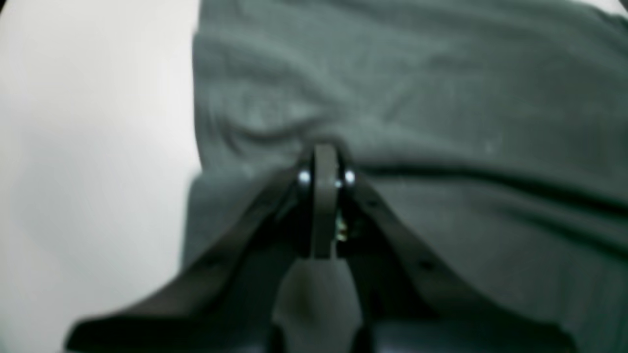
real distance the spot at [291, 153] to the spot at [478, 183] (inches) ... 5.7
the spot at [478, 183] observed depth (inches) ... 8.0
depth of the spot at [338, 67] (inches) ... 8.5
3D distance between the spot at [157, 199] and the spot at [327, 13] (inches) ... 7.9
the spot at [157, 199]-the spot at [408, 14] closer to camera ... spot at [157, 199]
